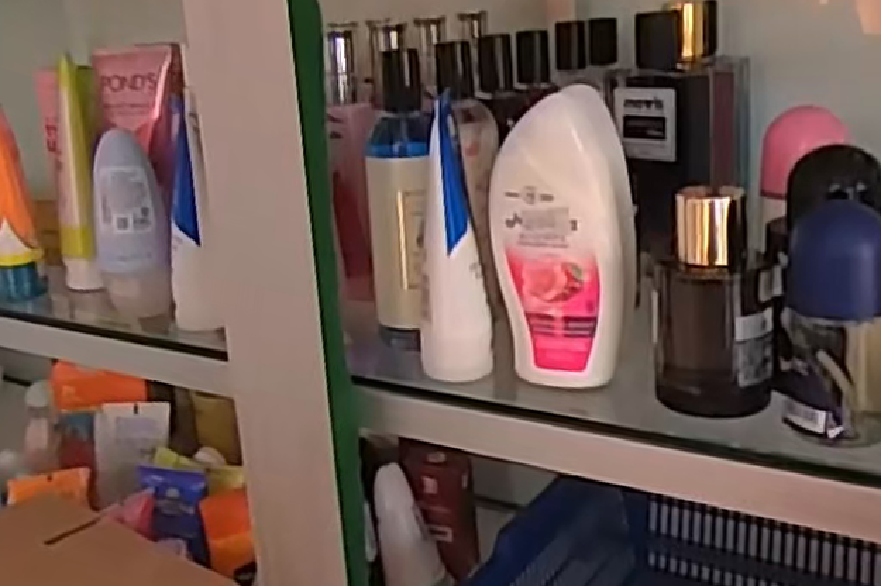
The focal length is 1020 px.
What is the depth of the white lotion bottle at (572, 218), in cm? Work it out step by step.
Edge pixels: (570, 84), (570, 390)
Actual size: about 13.6 cm
Size in the image = 390 - 84 = 306 px
Depth = focal length * actual size / size in the image = 1020 * 13.6 / 306 = 45.3 cm
